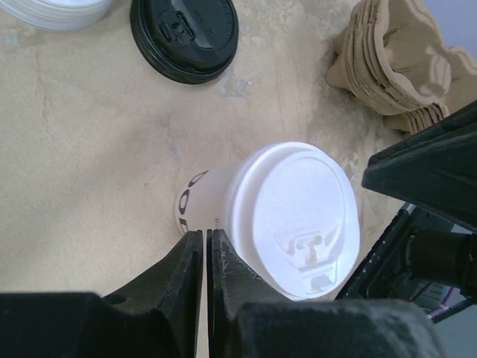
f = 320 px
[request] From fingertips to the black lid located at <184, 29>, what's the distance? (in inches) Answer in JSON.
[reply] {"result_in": 6.8}
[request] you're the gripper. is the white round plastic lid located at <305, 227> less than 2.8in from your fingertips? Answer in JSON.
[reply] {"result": true}
